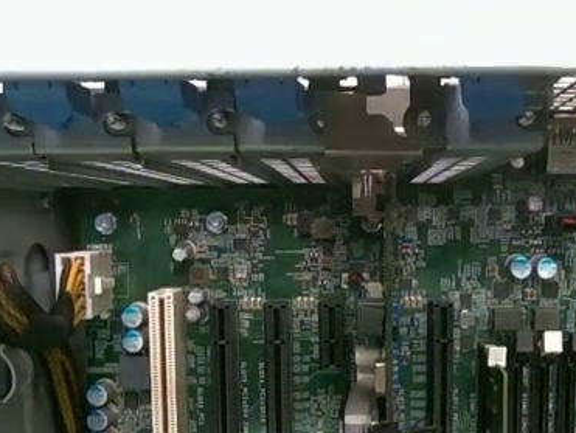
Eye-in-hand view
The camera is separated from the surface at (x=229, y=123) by 126 millimetres.
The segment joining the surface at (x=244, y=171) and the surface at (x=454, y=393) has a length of 120 millimetres.
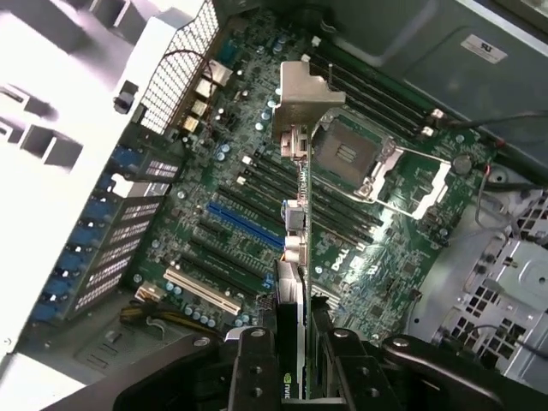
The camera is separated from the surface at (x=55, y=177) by 360 millimetres.
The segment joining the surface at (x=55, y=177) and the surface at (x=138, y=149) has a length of 183 millimetres.
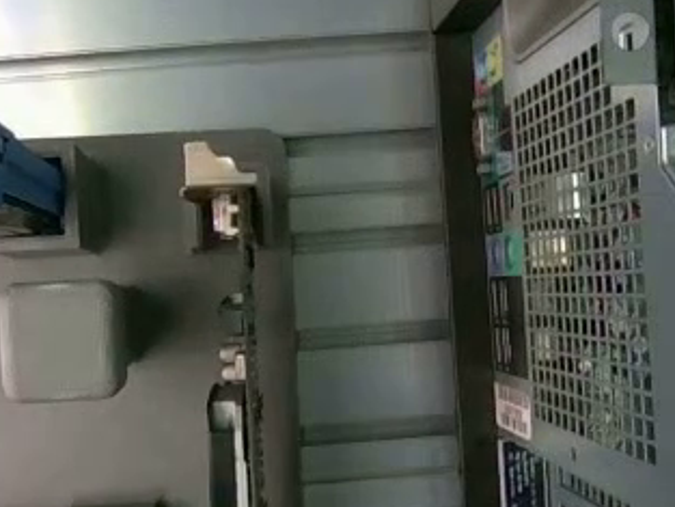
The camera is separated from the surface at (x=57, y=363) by 196 millimetres.
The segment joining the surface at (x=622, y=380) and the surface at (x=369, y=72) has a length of 174 millimetres.
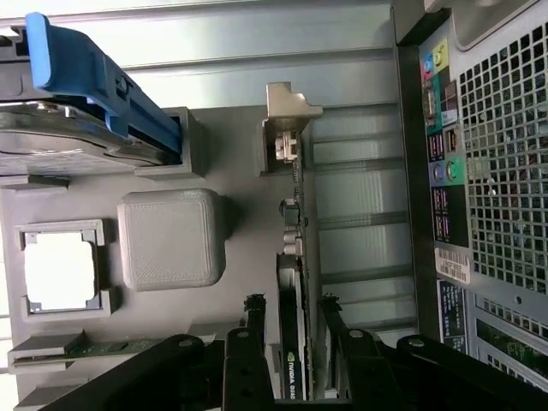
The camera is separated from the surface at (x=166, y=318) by 235 millimetres.
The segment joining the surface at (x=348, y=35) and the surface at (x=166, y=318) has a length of 238 millimetres.
